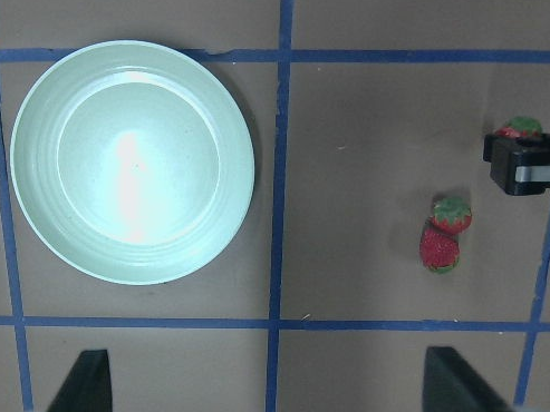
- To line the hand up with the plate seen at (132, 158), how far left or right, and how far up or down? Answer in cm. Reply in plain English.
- 9.9 cm to the left and 4.1 cm up in the tool frame.
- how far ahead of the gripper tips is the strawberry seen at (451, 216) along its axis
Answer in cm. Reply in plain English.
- Still 27.6 cm.
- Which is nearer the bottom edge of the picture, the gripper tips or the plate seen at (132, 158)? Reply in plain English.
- The gripper tips are closer to the bottom edge than the plate seen at (132, 158).
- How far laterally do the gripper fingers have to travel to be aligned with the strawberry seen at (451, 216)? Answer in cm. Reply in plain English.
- For the strawberry seen at (451, 216): 16.4 cm to the right.
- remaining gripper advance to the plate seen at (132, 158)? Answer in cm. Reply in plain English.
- Around 29.2 cm forward.
